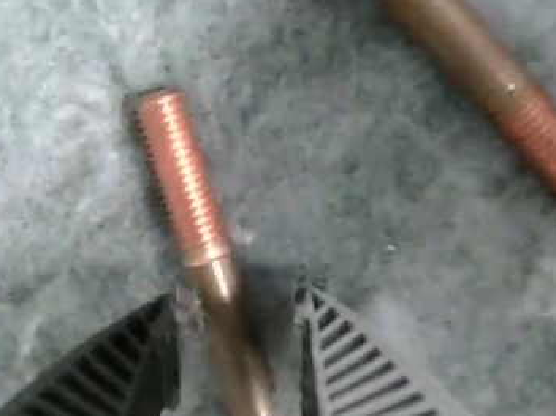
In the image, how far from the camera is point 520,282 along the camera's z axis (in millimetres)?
134

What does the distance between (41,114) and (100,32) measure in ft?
0.06

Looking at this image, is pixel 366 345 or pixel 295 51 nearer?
pixel 366 345

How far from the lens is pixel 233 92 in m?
0.13

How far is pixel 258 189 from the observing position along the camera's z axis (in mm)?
133

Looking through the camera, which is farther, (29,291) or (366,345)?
(29,291)

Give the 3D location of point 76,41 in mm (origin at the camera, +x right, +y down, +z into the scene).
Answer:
(-37, -31, 129)

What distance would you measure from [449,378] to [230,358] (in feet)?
0.14

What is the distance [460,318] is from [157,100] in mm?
68

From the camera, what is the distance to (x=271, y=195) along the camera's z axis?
13.3 centimetres

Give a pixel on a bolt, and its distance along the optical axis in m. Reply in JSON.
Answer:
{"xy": [197, 212], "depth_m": 0.125}

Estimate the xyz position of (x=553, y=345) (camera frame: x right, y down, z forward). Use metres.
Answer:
(0.050, 0.025, 0.136)

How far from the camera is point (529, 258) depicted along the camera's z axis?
5.27 inches

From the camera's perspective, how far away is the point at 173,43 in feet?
0.42

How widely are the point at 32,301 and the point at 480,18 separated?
0.322ft

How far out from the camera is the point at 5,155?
13.3cm

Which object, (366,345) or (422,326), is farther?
(422,326)

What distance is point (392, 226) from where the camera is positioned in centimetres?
13.3
